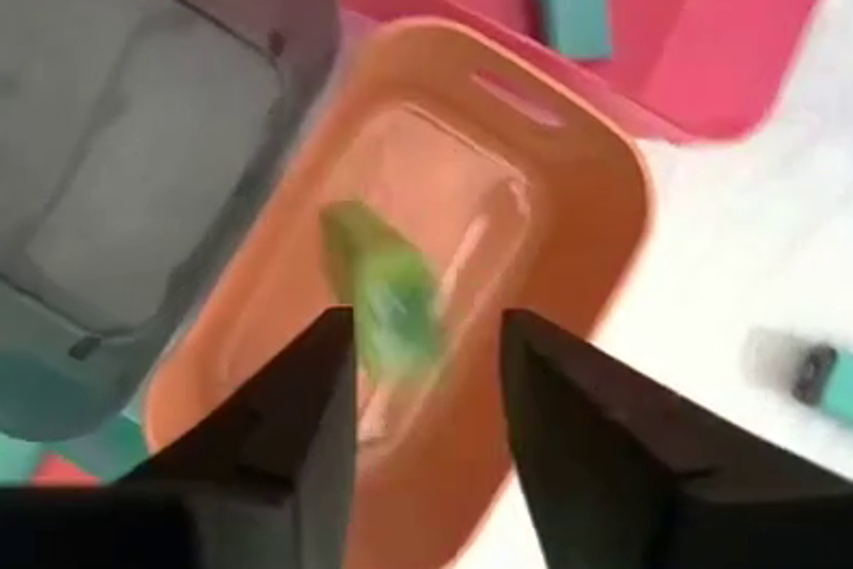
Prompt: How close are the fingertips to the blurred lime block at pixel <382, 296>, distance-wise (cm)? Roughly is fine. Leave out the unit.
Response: 14

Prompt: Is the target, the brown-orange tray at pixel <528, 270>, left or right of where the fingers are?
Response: right

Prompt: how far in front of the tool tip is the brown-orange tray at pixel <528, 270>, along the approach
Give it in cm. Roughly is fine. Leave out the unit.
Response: 14

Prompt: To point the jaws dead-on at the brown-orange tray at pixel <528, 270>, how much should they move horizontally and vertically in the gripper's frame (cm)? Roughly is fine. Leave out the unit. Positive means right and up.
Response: (5, -5)

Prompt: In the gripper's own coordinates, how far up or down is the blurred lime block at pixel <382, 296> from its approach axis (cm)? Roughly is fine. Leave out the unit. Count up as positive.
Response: -5

